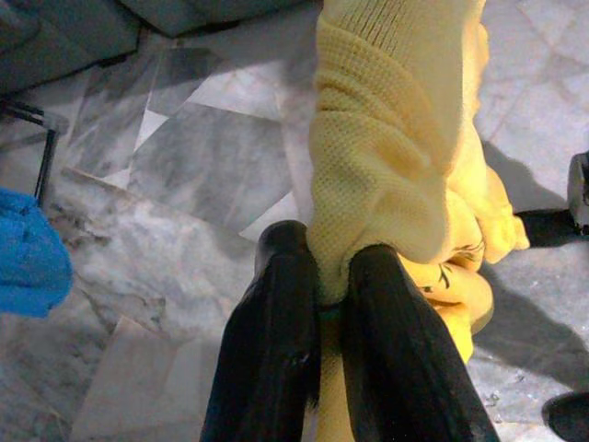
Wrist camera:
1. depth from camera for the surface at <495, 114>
29.5in
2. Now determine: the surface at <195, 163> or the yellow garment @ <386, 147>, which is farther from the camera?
the surface at <195, 163>
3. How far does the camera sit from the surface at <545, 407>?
23.2in
